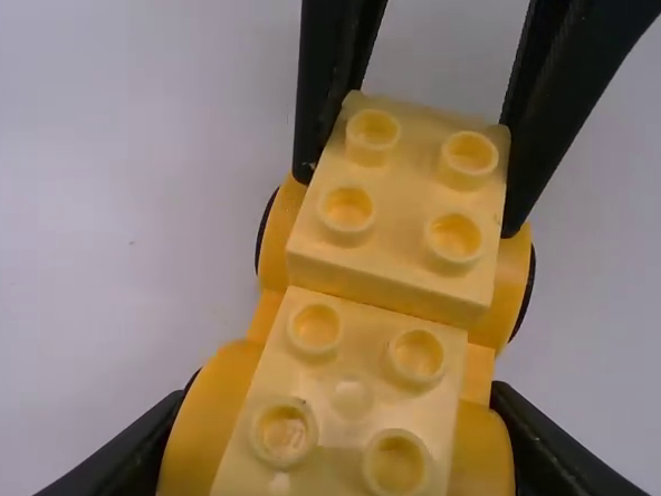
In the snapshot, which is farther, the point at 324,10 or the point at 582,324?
the point at 582,324

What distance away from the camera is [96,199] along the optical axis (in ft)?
0.448

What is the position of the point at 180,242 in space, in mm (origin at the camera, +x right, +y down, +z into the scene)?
(-44, -1, 128)

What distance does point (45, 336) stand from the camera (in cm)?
11.3

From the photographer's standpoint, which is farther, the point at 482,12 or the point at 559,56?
the point at 482,12

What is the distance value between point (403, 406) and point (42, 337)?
0.326 feet

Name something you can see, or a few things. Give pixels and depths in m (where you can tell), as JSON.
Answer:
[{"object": "pale yellow four-stud block", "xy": [356, 411], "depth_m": 0.061}, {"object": "dark wheel", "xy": [529, 289]}]

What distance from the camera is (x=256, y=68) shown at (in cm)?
17.0

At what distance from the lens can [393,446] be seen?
59mm

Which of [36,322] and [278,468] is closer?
[278,468]

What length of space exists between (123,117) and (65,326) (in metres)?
0.079

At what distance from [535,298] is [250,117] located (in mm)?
110

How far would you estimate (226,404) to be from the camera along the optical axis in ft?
0.221

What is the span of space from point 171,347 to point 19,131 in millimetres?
103

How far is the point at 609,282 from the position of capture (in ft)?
0.401

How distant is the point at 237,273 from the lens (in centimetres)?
12.3

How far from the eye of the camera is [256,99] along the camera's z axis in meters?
0.160

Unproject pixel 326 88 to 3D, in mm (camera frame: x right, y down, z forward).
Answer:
(-1, -26, 72)
